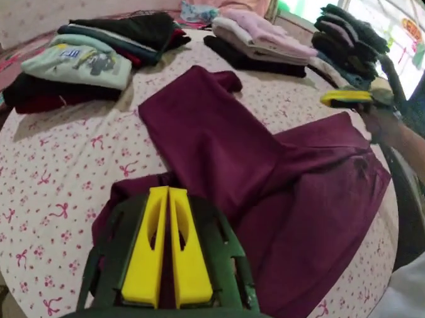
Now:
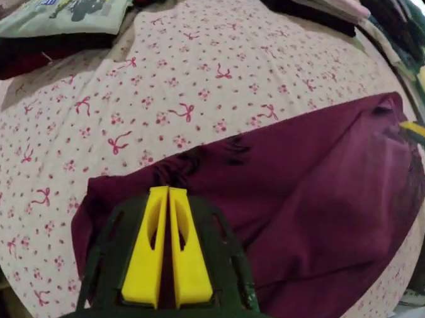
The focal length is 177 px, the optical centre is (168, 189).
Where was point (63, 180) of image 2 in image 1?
[81, 196]
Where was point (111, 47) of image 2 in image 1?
[117, 100]
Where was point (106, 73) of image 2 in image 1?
[113, 119]
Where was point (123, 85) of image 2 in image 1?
[129, 129]
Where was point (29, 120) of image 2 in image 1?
[45, 150]
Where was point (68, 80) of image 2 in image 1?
[81, 122]
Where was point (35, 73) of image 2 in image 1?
[49, 114]
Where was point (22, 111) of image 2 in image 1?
[38, 143]
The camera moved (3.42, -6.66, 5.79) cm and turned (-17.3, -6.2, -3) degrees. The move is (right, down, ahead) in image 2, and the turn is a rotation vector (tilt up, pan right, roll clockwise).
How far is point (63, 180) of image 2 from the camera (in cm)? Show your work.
In image 1: (81, 196)
Lens distortion: too large to triangulate
Depth by eye ~ 22.4 cm
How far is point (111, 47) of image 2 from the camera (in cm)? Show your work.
In image 1: (117, 100)
Lens distortion: too large to triangulate
Depth by eye ~ 26.1 cm
